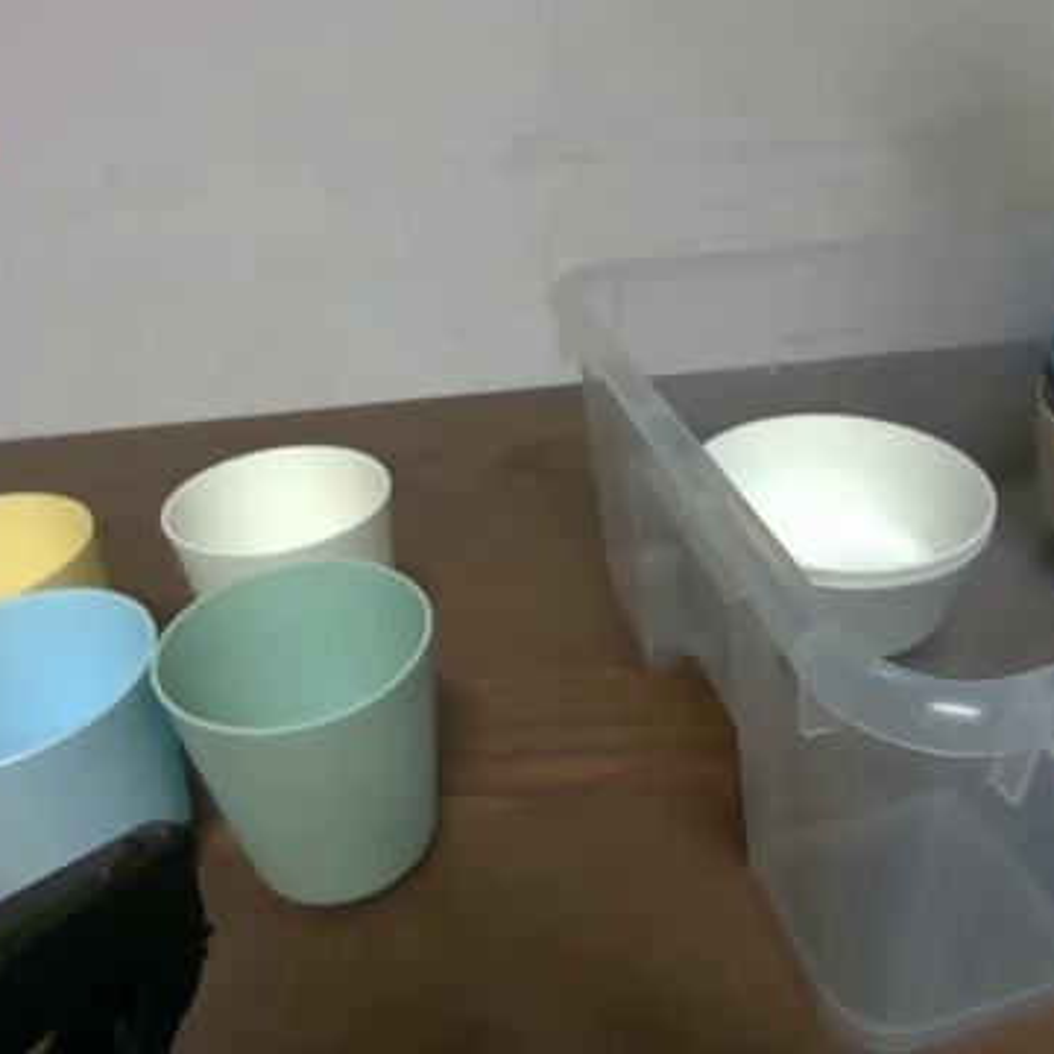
From this photo, how wide is the pale green cup at (294,671)? ~0.066 meters
In this picture, how far from the camera is the pale green cup at (294,671)? ~0.310 meters
I'd like the distance from the camera to the light blue cup at (39,677). ~0.291 meters
Work out how far the pale green cup at (294,671) is from the light blue cup at (39,677). ~0.075 meters
What's the physical length of the pale green cup at (294,671)? ~0.101 meters
